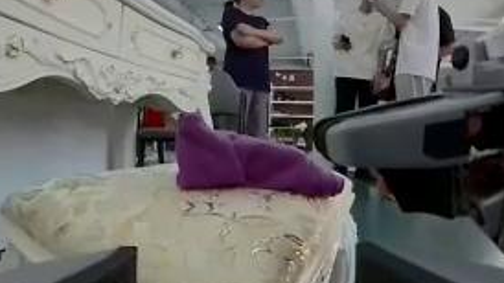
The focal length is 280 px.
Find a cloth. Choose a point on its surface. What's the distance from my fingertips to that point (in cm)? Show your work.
Where the fingertips would meet: at (269, 241), depth ≈ 11.0 cm
Cloth: at (251, 164), depth ≈ 23.0 cm
Forward = object depth - fingertip depth = 23.0 - 11.0 = 12.0 cm
Right of the fingertips ≈ -0.7 cm
Down from the fingertips ≈ -1.1 cm
Distance = √(forward² + right² + down²) = √(12.0² + (-0.7)² + (-1.1)²) = 12.1 cm
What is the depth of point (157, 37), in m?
0.657
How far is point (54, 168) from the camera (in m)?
0.805
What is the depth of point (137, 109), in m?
1.082
